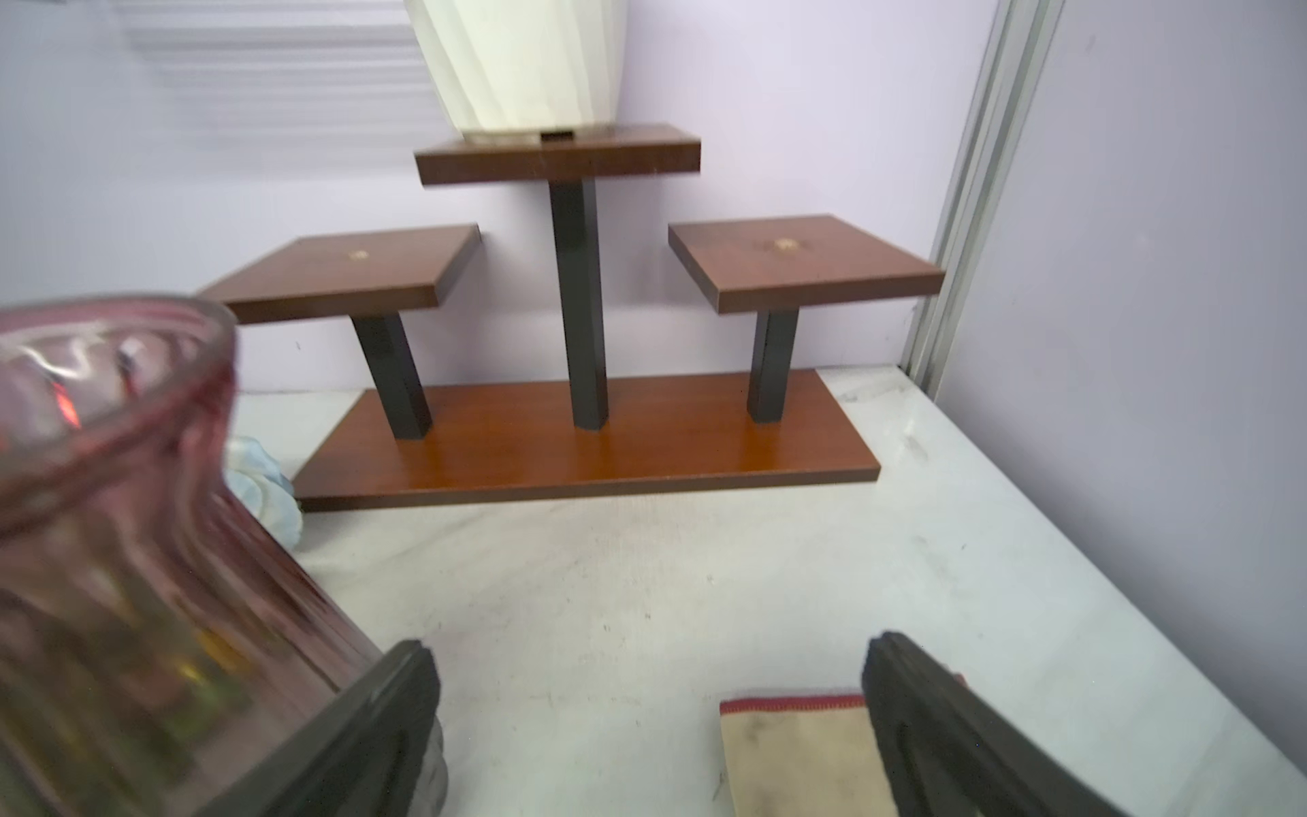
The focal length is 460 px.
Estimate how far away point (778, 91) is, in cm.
38.8
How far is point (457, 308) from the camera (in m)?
0.454
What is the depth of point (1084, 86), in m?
0.319
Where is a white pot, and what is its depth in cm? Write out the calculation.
Pixel: (524, 60)
Endpoints: (429, 68), (621, 68)
Span in the image = 621 - 429 = 192 px
Real span ≈ 10.9 cm
Distance from the camera = focal length · real span / span in the image = 460 · 10.9 / 192 = 26.1 cm
